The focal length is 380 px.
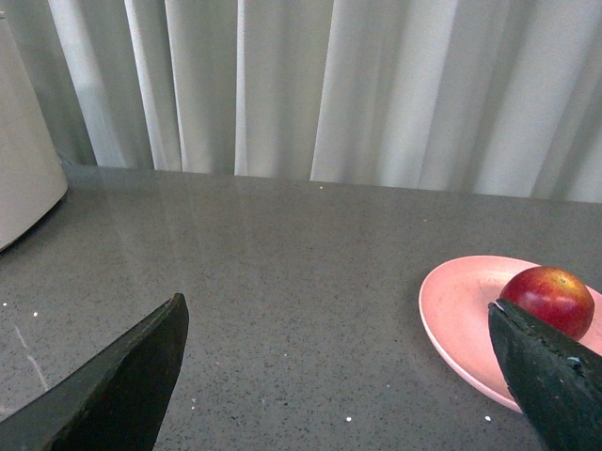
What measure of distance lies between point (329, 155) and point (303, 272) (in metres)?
0.287

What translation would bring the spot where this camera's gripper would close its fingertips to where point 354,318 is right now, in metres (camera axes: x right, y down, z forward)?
(0.052, 0.077, 0.323)

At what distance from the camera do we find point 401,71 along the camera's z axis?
24.10 inches

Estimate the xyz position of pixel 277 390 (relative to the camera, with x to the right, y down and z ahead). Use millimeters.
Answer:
(-21, 148, 347)

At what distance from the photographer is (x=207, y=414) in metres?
0.326

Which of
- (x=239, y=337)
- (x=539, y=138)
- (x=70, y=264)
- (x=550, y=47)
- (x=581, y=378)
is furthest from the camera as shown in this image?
(x=539, y=138)

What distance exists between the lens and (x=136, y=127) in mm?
751

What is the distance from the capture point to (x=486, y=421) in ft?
1.055

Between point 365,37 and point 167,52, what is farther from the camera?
point 167,52

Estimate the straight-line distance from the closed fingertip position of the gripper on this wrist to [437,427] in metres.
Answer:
0.282

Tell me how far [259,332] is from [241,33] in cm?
45.6

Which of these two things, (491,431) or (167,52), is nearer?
(491,431)

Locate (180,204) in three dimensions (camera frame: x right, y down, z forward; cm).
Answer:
(-21.2, -4.7, 66.0)

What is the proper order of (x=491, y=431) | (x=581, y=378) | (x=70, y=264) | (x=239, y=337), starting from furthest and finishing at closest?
(x=70, y=264)
(x=239, y=337)
(x=491, y=431)
(x=581, y=378)

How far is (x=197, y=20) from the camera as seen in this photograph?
59.9cm

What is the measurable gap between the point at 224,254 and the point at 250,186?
232 millimetres

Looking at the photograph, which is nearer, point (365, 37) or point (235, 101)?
point (365, 37)

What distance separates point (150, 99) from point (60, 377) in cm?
49.5

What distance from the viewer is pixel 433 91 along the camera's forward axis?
1.984 ft

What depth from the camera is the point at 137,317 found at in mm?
426

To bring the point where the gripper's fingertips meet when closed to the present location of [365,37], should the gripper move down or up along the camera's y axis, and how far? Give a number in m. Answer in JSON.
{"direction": "up", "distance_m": 0.326}

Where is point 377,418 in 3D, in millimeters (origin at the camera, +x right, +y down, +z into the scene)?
(67, 162, 323)

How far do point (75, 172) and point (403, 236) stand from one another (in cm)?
67.7

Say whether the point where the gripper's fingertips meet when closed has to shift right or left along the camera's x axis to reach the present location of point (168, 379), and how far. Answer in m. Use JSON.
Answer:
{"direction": "left", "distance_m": 0.041}

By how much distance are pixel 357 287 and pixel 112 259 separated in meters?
0.339

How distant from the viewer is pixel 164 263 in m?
0.514

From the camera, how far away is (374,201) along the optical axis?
2.230 ft
